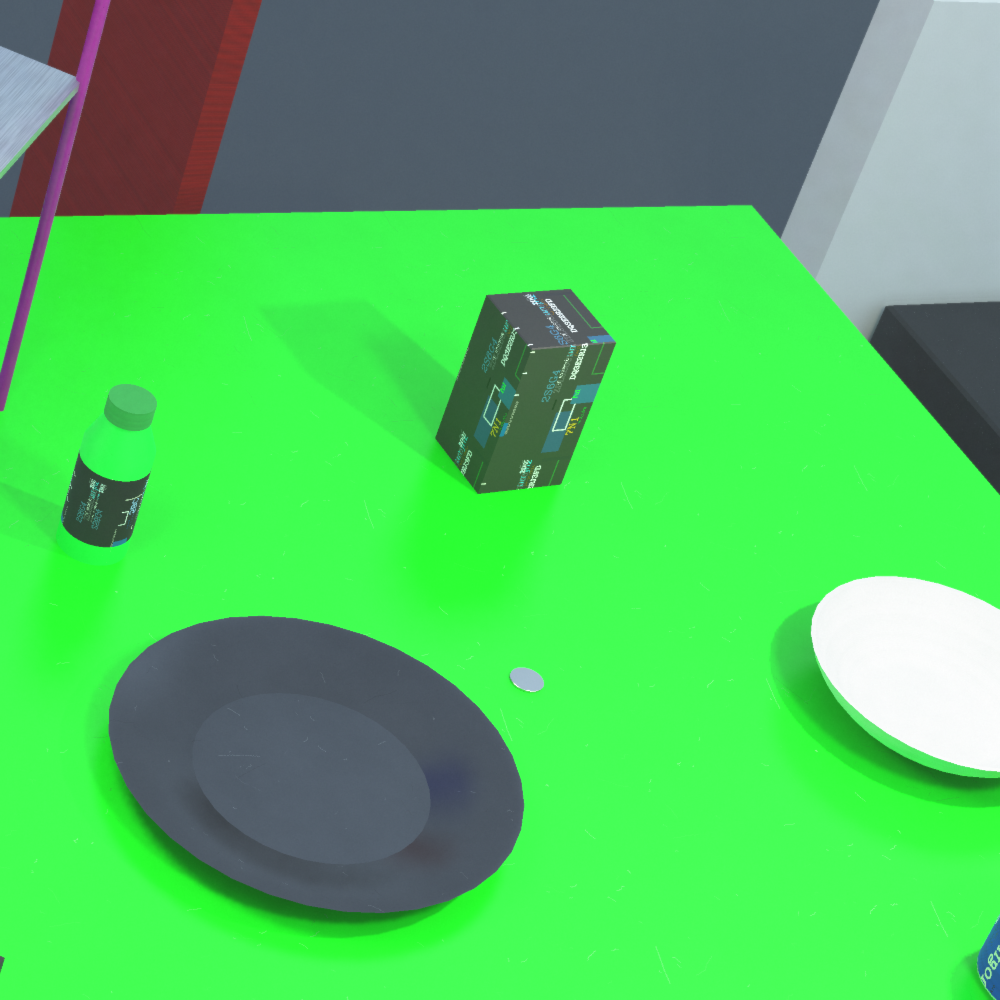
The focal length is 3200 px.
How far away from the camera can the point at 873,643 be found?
2154 mm

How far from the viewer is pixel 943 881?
199.1 centimetres

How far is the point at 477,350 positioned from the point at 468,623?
0.205m

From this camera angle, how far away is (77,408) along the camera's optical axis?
2112mm

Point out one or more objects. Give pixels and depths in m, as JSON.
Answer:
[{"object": "box", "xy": [524, 390], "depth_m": 2.124}, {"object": "plate", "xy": [316, 764], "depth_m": 1.895}]

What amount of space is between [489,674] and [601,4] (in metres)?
2.537

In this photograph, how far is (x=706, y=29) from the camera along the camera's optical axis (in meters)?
4.460

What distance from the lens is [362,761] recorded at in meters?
1.910

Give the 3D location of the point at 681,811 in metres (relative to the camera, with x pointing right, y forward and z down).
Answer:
(0.111, 1.968, 0.191)

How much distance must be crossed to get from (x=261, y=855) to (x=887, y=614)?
1.793 feet

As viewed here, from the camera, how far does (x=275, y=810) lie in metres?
1.852

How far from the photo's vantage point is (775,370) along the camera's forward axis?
241.5 cm

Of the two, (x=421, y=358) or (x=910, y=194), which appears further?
(x=910, y=194)

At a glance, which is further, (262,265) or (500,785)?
(262,265)

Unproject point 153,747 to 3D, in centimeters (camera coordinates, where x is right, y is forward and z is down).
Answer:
(-20.0, 185.2, 14.3)

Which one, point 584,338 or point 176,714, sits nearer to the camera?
point 176,714

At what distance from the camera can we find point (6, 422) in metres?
2.076

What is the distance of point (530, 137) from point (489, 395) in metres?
1.956
